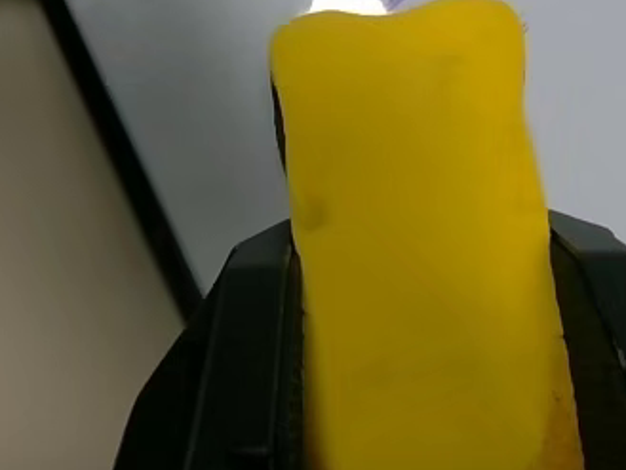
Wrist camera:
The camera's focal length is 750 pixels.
The surface at <347, 16> — depth?
=> 9.4 centimetres from the camera.
For the surface at <293, 23> and the surface at <615, 417>, which is farther from the camera?
=> The surface at <293, 23> is farther.
The surface at <600, 406> — depth?
=> 7.1 centimetres, roughly.
So how far away from us is the surface at <261, 351> in this picture?
=> Looks like 7.0 centimetres.
Estimate the true distance between the surface at <261, 351> and the surface at <600, 406>.
=> approx 3.2 centimetres
What's the depth of the surface at <607, 339> in this frame?
=> Close to 7.0 centimetres.
From this vantage point, how far off is the surface at <303, 411>?
=> About 7.6 centimetres.
